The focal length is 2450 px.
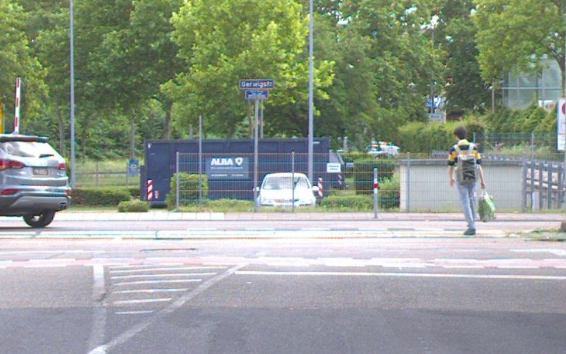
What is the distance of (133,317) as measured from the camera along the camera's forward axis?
2032 centimetres

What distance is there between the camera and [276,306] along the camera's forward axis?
21.8 m

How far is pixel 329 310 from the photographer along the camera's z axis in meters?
21.1

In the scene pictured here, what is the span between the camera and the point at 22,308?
21.4 m

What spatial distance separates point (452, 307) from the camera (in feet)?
72.3

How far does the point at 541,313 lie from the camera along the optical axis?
70.6 feet

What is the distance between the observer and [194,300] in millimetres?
22532
